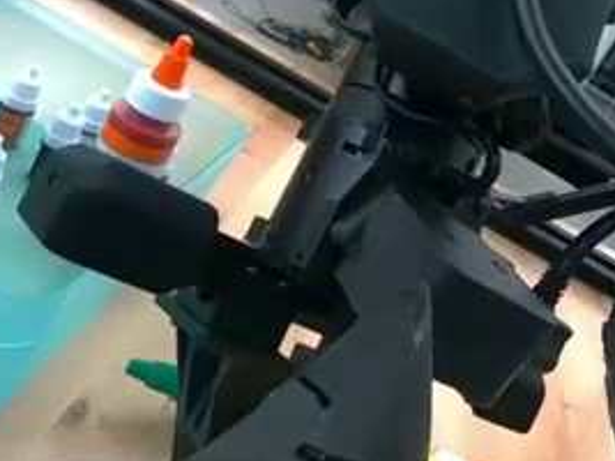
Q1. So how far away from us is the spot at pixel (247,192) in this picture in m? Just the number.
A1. 0.558

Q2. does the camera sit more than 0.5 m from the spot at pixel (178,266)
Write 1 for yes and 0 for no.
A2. 0

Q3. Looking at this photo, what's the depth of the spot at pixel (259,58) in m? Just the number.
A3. 0.738

